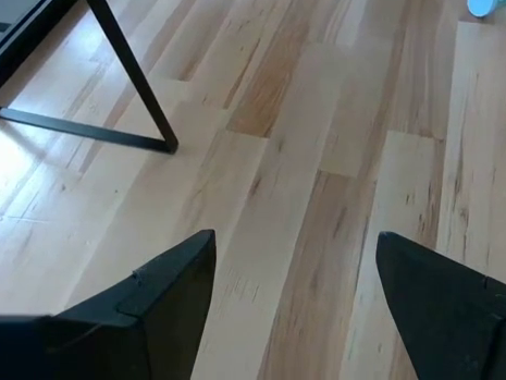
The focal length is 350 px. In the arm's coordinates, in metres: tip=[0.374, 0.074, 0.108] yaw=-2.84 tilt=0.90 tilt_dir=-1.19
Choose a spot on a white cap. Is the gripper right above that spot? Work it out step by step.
White cap: pixel (480, 5)
Spot straight below the gripper: (308, 321)
Offset right in the picture: about 0.171 m
Offset up in the picture: about 0.266 m
Picture right, in the arm's axes = (cos(yaw), sin(yaw)) = (cos(-2.84), sin(-2.84)) = (-0.955, -0.297)
Picture up, in the arm's axes = (-sin(yaw), cos(yaw)) = (0.297, -0.955)
Move = offset right * picture right + offset up * picture up = 0.171 * (-0.955, -0.297) + 0.266 * (0.297, -0.955) = (-0.084, -0.305) m
Goal = tip + move = (0.374, 0.074) + (-0.084, -0.305) = (0.290, -0.231) m
Distance to move = sqrt((-0.084)^2 + (-0.305)^2) = 0.316 m
Lined up (within 0.02 m)? 0.316 >= 0.02, so no
